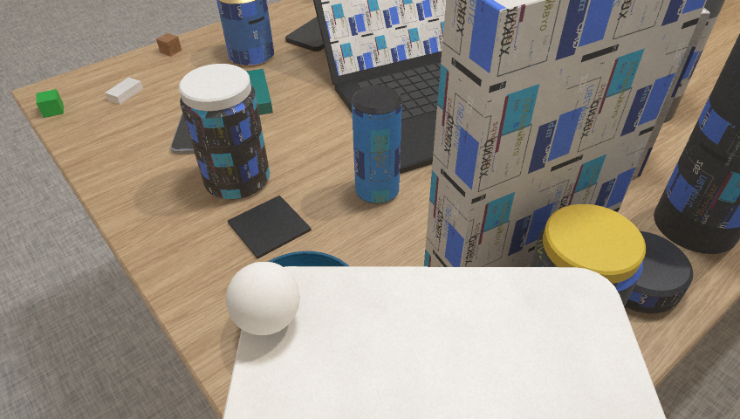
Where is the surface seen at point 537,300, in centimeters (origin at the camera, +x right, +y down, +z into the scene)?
(9.8, 5.3, 32.6)

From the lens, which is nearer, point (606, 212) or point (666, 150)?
point (606, 212)

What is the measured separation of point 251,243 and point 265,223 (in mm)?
33

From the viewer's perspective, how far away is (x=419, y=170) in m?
0.703

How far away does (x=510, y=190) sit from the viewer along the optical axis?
45.5cm

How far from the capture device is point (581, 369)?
0.964ft

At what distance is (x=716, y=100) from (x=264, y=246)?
468 mm

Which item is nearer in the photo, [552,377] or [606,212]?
[552,377]

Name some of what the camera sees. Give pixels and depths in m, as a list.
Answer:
- ball [263,298]: 0.286 m
- block [124,91]: 0.820 m
- tile [269,226]: 0.631 m

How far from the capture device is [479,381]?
29.0 centimetres

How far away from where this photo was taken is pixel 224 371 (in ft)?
1.660

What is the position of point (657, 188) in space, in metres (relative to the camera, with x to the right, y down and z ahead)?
(0.347, -0.025, 0.673)

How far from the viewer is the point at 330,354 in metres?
0.302

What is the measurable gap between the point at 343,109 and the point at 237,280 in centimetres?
54.1

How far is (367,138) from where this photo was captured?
591 millimetres

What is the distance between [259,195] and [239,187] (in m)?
0.031

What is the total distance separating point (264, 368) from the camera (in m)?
0.297

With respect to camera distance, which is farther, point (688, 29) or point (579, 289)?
point (688, 29)
